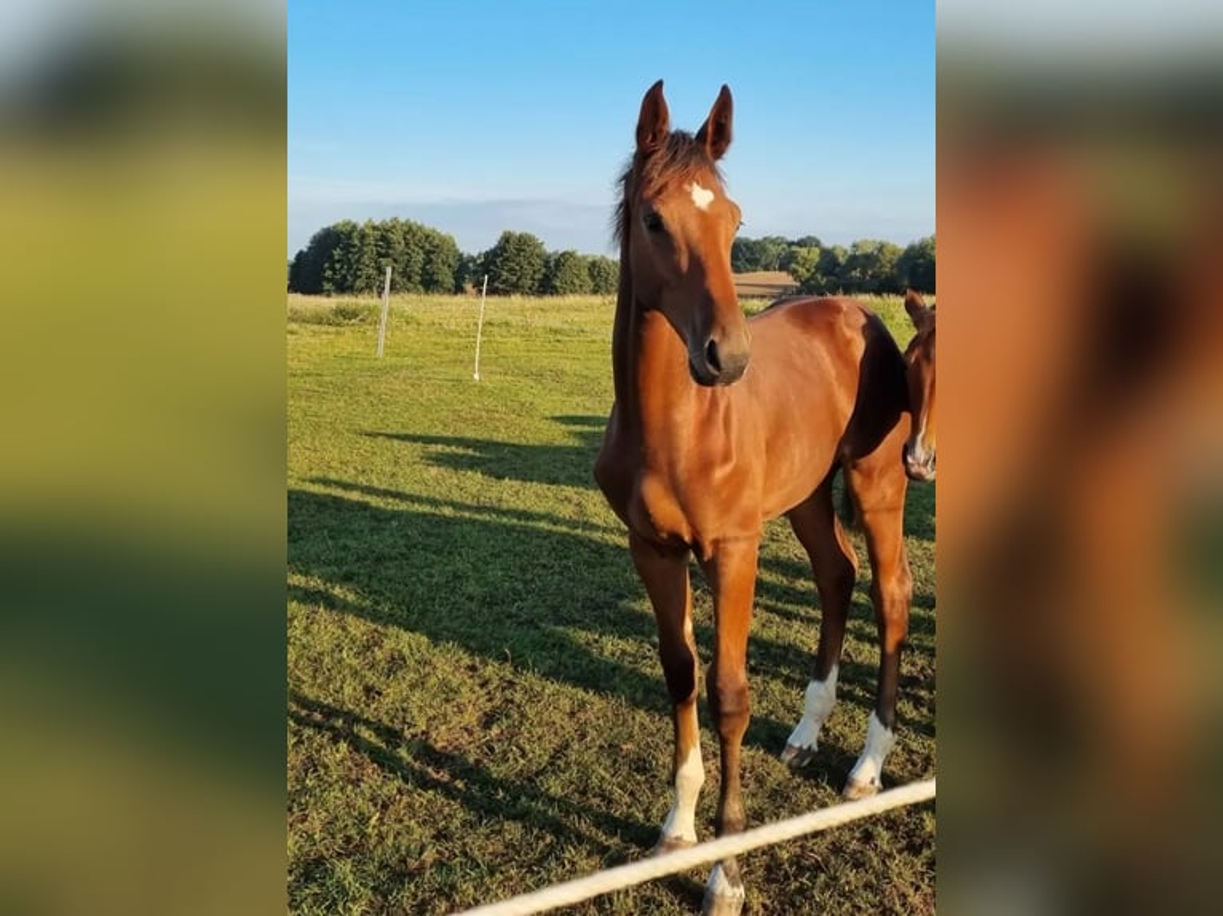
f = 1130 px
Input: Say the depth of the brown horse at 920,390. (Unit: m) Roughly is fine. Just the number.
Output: 3.3
